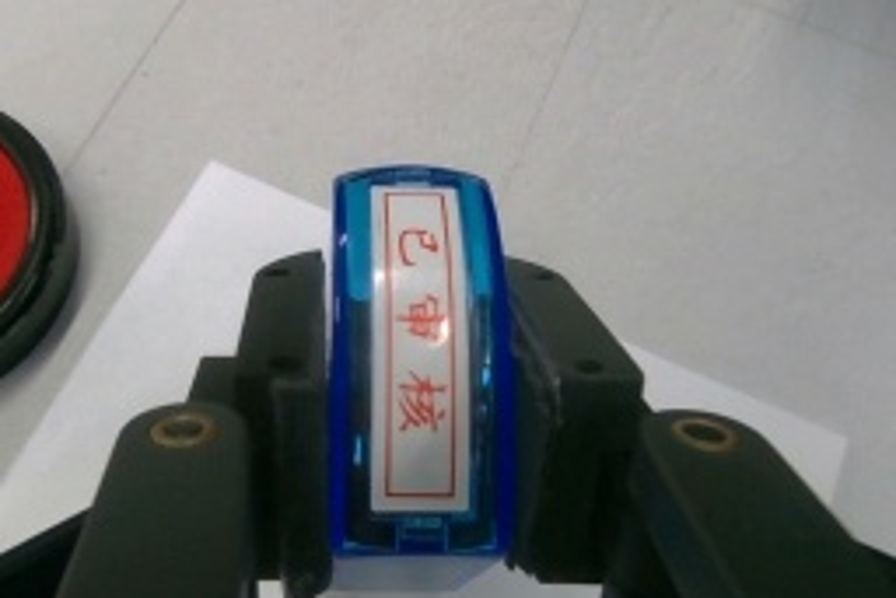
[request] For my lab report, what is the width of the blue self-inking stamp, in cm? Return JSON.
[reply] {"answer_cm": 1.9}
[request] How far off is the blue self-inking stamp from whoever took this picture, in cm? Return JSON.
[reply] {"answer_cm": 7.9}
